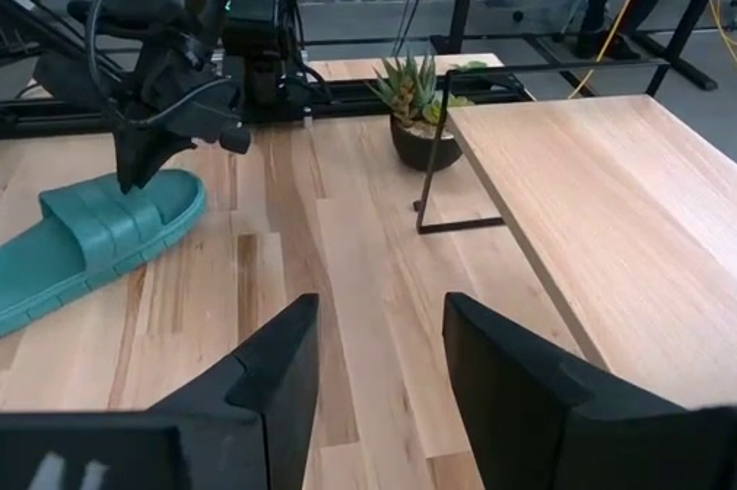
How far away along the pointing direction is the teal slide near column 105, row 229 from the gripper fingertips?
0.292 meters

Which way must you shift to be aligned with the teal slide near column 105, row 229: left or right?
left

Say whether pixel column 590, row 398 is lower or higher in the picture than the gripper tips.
lower

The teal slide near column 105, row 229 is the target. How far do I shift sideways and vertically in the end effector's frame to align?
left by 0.222 meters; down by 0.089 meters

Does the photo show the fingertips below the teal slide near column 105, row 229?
yes

